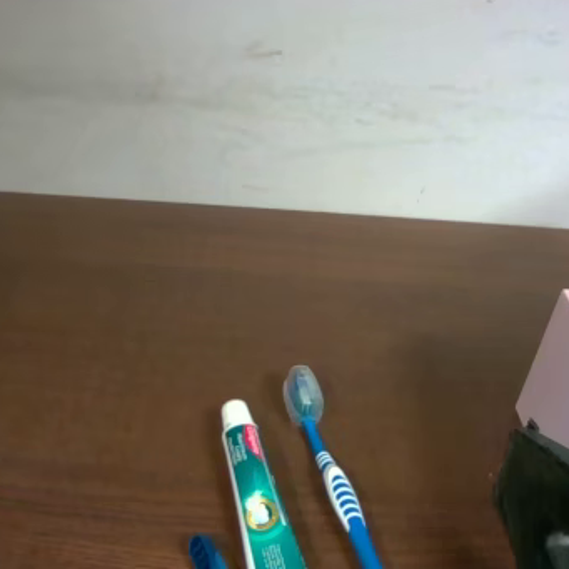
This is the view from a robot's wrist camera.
From the camera's view, the hand is located, with respect to the toothbrush at (302, 396), on the left.
The white cap at (236, 416) reaches the toothbrush at (302, 396) after moving, by the camera's directions, 1.6 in to the right, 0.3 in up and 0.8 in forward.
